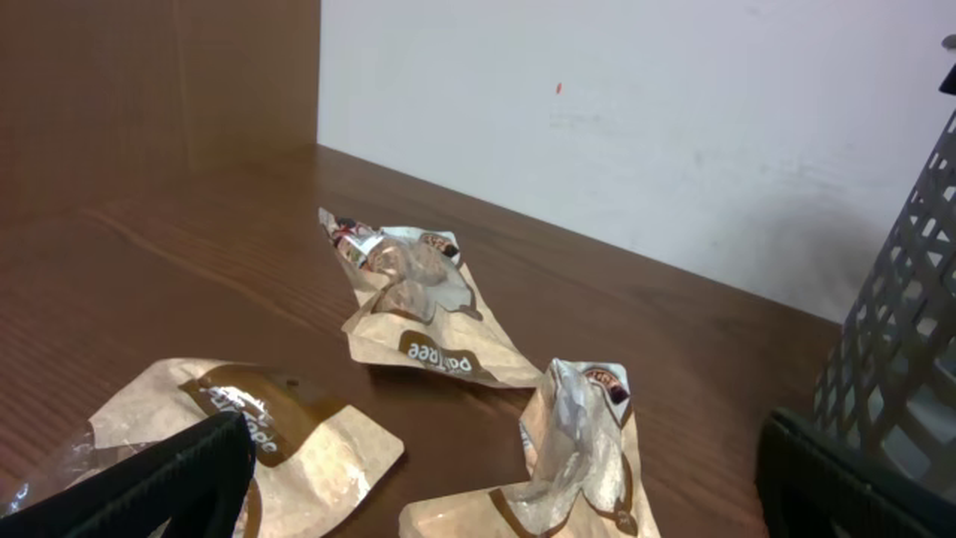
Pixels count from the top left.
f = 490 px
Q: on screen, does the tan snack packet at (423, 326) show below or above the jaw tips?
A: above
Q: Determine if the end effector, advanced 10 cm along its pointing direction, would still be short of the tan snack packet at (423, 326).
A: yep
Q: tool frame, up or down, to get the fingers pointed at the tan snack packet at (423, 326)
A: down
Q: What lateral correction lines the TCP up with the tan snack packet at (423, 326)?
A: 4.2 cm left
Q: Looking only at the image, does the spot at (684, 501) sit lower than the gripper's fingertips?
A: yep
